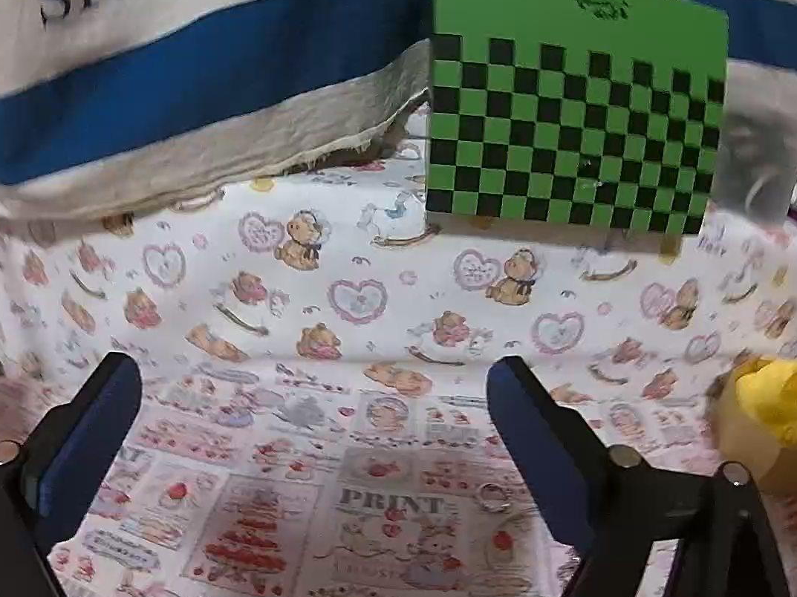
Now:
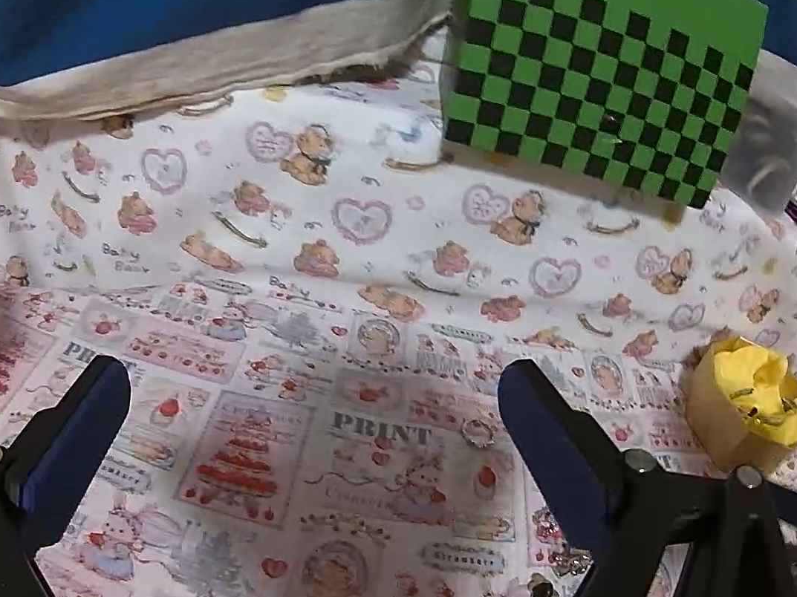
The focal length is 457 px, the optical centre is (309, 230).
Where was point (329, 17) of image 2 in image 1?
[308, 105]
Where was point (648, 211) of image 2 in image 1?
[644, 249]
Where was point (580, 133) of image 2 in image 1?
[559, 183]
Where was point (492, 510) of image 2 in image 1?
[512, 572]
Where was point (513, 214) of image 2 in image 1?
[506, 276]
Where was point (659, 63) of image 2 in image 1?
[627, 97]
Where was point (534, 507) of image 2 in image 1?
[557, 563]
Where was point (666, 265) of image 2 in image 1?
[672, 300]
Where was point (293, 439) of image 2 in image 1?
[301, 517]
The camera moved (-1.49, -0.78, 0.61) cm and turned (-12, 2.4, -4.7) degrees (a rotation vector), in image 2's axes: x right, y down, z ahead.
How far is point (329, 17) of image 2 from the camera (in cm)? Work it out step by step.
Match in image 1: (308, 105)
Lens distortion: too large to triangulate
Depth ≈ 24.2 cm
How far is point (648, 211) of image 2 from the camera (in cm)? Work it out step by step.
Match in image 1: (644, 249)
Lens distortion: too large to triangulate
Depth ≈ 22.9 cm
